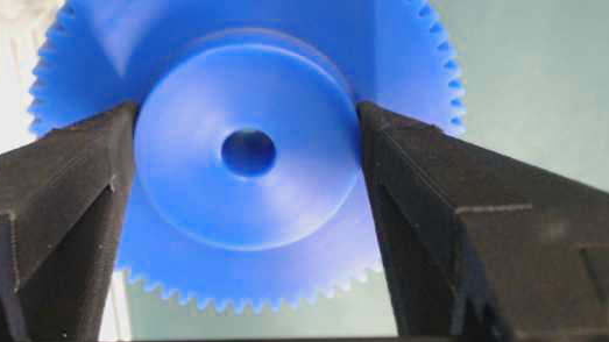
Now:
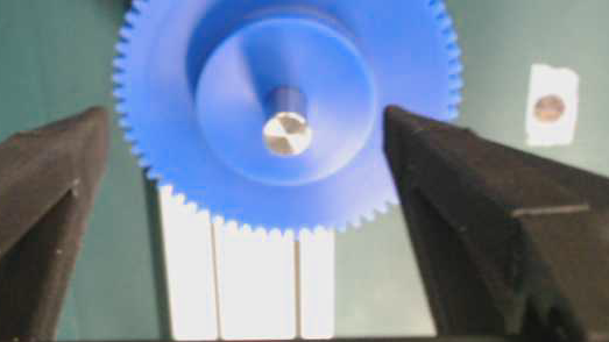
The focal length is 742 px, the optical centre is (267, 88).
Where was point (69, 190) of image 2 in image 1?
on the gripper
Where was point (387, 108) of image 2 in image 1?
on the gripper
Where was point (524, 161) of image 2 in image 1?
on the gripper
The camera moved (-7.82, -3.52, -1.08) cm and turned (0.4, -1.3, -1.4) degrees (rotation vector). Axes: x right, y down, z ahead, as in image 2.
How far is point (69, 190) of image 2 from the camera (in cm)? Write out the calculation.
Same point in image 1: it moves with the camera, so can't triangulate
Depth ≈ 14.1 cm
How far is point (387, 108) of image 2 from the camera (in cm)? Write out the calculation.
Same point in image 1: it moves with the camera, so can't triangulate
Depth ≈ 16.0 cm
